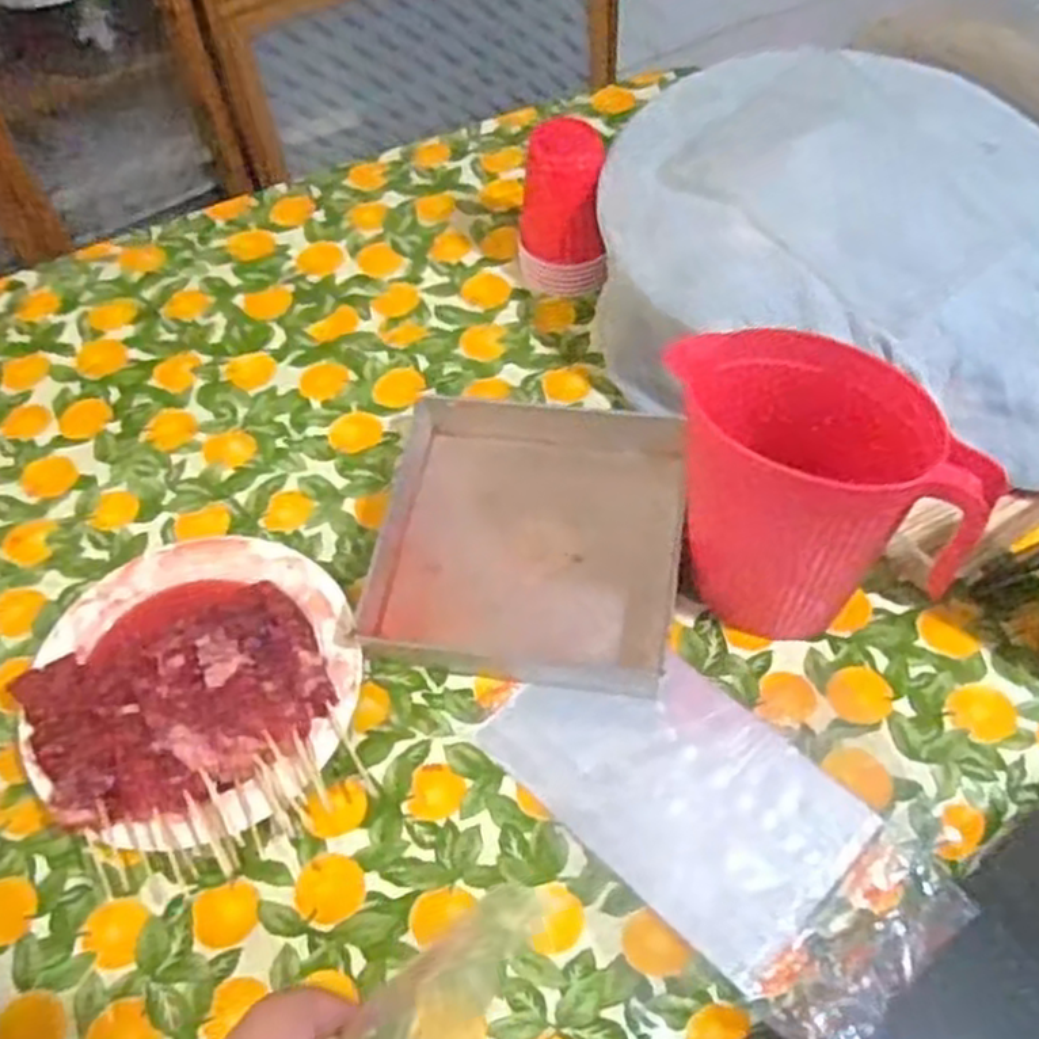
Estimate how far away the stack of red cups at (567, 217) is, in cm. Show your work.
Edges: (561, 116), (561, 297)
Physical size ~ 17.0 cm
Size in pixels = 297 - 116 = 181 px
Focal length ~ 1000 px
Depth = focal length * physical size / size in pixels = 1000 * 17.0 / 181 = 93.9 cm
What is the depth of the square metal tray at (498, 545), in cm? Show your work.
Edges: (373, 550), (681, 550)
Physical size ~ 25.2 cm
Size in pixels = 681 - 373 = 308 px
Depth = focal length * physical size / size in pixels = 1000 * 25.2 / 308 = 81.8 cm
